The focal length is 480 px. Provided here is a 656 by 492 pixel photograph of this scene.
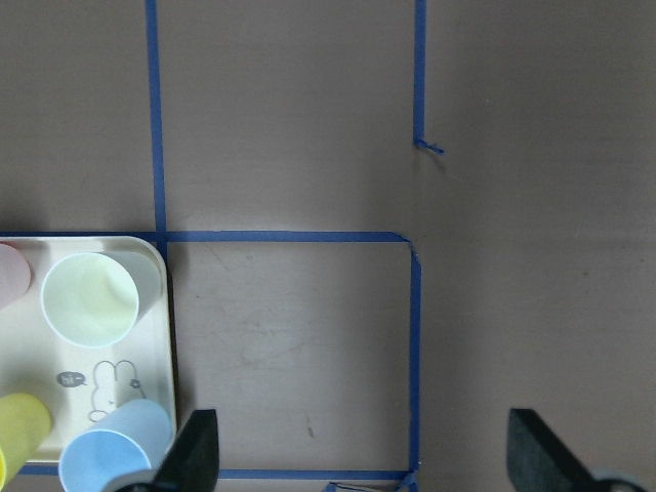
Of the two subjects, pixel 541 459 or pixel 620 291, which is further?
pixel 620 291

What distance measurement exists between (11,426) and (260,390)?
21.8 centimetres

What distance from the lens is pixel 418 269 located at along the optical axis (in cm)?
45.0

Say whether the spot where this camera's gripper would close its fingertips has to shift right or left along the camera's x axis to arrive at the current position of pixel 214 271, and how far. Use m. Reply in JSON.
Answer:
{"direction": "left", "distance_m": 0.123}

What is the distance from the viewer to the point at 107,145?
43.9 centimetres

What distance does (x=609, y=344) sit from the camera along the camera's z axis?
45.8 cm

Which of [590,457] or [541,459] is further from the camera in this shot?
[590,457]

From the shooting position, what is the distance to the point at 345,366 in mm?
463

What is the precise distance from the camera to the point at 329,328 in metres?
0.46

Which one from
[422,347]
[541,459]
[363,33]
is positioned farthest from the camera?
[422,347]

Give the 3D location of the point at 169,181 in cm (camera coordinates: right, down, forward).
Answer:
(-15.0, -6.2, 44.3)

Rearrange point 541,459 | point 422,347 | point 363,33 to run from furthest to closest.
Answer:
point 422,347 → point 363,33 → point 541,459

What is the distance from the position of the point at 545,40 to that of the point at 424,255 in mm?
220

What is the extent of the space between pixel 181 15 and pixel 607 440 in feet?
1.88

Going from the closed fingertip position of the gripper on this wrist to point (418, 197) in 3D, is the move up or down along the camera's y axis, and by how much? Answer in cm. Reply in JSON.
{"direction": "up", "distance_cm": 10.5}

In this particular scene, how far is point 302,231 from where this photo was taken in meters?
0.45

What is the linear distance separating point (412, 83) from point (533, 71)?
0.357ft

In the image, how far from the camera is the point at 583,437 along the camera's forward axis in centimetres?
47.0

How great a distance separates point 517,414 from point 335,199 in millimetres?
321

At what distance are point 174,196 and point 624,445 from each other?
503mm

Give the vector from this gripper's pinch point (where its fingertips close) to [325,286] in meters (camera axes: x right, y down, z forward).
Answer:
(-0.017, -0.021, 0.293)

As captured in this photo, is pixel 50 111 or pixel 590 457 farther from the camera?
pixel 590 457

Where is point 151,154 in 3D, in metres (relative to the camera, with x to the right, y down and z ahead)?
(-0.166, -0.087, 0.440)

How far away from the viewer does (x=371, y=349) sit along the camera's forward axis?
1.510 feet

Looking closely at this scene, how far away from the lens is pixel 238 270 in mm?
453

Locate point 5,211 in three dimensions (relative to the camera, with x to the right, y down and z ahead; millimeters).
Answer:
(-308, -34, 449)

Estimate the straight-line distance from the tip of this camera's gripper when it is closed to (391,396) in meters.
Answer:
0.32
